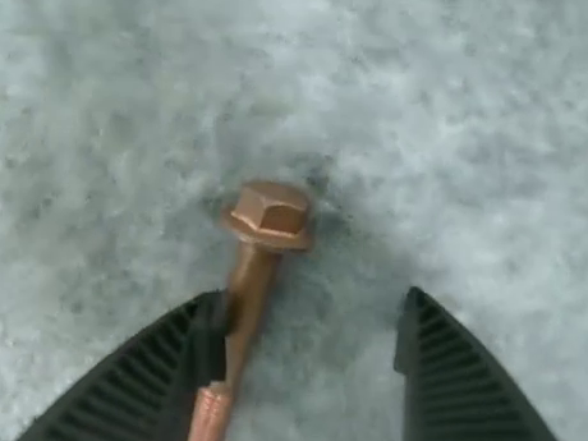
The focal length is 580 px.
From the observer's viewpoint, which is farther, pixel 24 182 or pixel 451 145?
pixel 24 182

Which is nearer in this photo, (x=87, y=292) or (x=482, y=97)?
(x=482, y=97)

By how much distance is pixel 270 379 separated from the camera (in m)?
0.136

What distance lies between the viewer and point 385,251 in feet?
0.411

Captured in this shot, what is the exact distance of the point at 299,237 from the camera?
4.58 inches

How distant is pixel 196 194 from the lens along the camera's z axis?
0.131 meters

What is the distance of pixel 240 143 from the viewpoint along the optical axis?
12.7 cm

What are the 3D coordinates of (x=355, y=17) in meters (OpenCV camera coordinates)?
(0.013, -0.041, 0.118)

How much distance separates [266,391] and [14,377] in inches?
2.72

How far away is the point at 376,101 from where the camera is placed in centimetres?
12.0

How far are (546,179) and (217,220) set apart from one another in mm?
69

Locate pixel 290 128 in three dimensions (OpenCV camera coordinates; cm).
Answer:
(-0.1, -2.0, 12.4)

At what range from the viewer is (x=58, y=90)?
0.134 m

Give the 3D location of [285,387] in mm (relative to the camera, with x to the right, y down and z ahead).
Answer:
(-2, 39, 135)

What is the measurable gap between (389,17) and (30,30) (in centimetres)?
8.3

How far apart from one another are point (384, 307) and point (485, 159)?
0.123 feet

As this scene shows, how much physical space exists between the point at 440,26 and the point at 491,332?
6.4 centimetres

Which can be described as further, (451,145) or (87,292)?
(87,292)

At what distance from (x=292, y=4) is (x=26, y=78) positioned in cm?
6.6

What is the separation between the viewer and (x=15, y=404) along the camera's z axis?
0.152 metres

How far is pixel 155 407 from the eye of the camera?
9.1cm
